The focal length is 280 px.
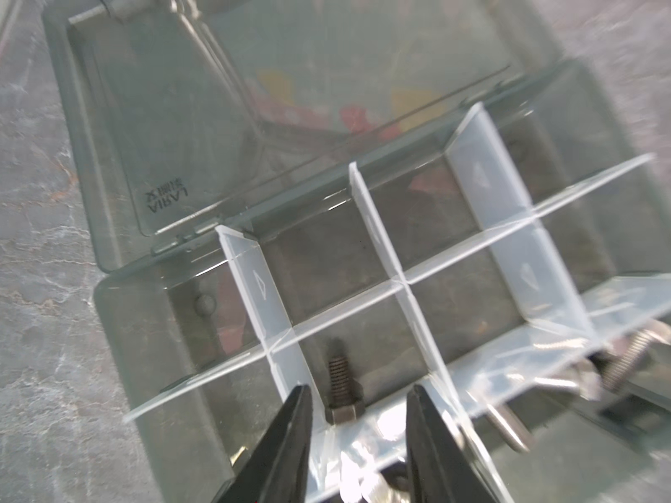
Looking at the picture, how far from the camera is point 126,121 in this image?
20.8 centimetres

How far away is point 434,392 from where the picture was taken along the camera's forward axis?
0.161 meters

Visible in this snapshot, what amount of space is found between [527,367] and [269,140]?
20.5 cm

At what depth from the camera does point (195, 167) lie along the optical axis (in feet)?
0.666

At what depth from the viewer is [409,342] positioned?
0.186 metres

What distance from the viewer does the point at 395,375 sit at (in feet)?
0.608

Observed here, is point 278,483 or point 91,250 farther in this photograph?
point 91,250

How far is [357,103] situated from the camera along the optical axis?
0.663 feet

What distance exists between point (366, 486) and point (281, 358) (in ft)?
0.300

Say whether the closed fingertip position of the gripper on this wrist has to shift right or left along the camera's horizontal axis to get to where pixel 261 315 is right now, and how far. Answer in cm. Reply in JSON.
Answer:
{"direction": "left", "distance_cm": 4.3}

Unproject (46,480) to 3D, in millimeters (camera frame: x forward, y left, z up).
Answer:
(199, 184, -137)

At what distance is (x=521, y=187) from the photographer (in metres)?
0.135

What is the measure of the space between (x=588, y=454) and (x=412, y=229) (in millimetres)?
154

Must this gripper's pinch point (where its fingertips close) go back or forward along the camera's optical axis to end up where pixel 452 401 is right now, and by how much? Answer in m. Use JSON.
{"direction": "forward", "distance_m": 0.038}

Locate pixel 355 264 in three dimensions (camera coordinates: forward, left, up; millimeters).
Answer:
(192, -14, -8)

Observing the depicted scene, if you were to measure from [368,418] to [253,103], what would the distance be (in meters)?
0.215

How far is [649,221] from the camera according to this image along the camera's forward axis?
14.7 cm

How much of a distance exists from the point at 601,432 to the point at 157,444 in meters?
0.244

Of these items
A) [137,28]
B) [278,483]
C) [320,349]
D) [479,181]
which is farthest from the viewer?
[137,28]

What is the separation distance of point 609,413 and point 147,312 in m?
0.285

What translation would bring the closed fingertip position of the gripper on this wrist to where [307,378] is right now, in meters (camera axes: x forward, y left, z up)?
(0.082, 0.023, -0.025)

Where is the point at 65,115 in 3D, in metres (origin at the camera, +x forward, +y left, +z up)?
(0.218, 0.196, 0.093)

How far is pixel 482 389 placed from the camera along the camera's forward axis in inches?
5.46

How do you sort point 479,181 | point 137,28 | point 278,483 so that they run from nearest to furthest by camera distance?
point 278,483 → point 479,181 → point 137,28

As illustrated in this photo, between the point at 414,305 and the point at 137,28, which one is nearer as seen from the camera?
the point at 414,305

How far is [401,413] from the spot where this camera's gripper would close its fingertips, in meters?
0.090

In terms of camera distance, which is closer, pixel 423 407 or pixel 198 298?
pixel 423 407
